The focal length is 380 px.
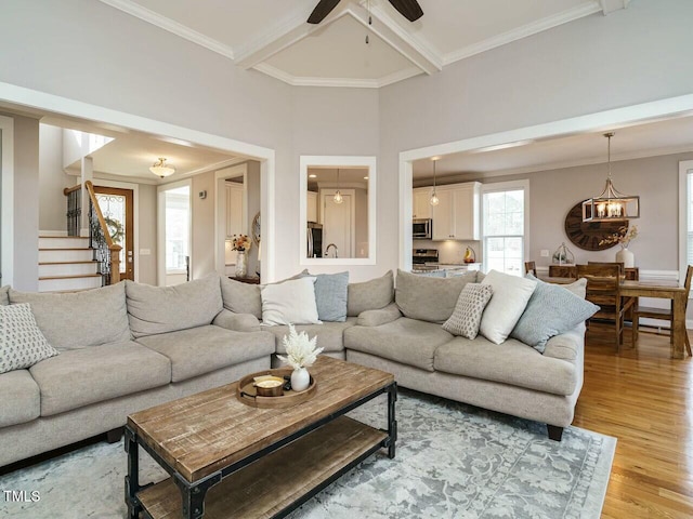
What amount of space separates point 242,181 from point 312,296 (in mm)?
3989

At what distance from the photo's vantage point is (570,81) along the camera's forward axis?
336cm

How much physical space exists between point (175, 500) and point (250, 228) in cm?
453

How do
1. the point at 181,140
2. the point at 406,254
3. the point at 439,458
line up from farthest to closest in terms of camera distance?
the point at 406,254 → the point at 181,140 → the point at 439,458

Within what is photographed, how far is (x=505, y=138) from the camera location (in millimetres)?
3730

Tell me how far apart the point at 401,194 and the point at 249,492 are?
12.0 feet

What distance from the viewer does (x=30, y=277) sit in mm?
4227

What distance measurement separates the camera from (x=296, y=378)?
1870 millimetres

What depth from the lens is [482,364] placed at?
2.51 m

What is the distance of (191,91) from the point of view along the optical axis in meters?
3.70

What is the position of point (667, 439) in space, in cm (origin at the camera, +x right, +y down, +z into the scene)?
(202, 113, 236)

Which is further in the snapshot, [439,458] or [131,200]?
[131,200]

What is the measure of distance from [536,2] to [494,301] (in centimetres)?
255

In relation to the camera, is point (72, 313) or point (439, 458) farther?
point (72, 313)

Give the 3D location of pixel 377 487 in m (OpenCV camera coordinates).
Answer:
(0.15, 1.13, 1.85)

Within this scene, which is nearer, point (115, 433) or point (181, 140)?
point (115, 433)

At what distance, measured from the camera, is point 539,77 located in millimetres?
3535

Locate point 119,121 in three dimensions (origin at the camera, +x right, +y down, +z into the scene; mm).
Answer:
(-1925, -1171, 3182)

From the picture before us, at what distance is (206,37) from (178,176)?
414 centimetres

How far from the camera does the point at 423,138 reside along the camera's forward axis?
4.38 m

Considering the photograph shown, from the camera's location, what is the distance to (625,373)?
3578mm

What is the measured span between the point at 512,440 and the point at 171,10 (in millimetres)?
4277

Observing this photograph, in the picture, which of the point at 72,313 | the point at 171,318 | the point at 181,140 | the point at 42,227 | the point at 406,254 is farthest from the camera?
the point at 42,227
